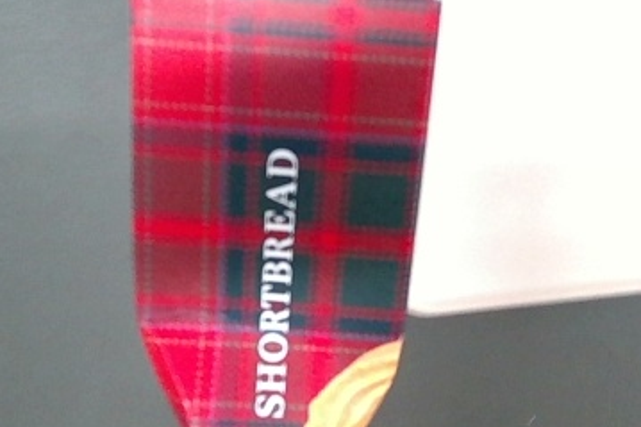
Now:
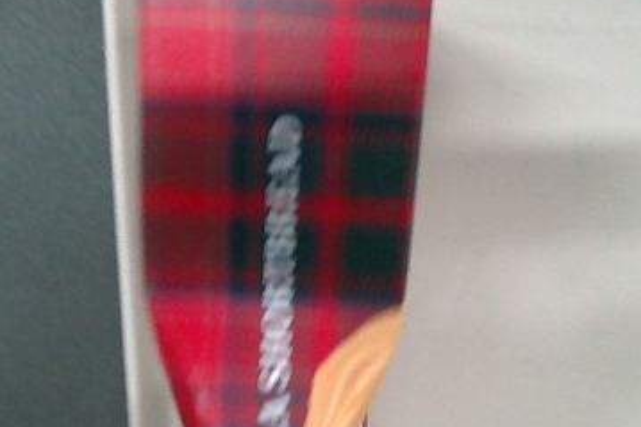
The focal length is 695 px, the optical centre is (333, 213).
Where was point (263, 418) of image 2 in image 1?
moved
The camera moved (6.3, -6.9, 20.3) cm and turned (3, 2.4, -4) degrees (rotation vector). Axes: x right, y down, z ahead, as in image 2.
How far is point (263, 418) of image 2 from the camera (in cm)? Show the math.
Same point in image 1: it moved, so can't triangulate
Depth by eye ≈ 9.7 cm
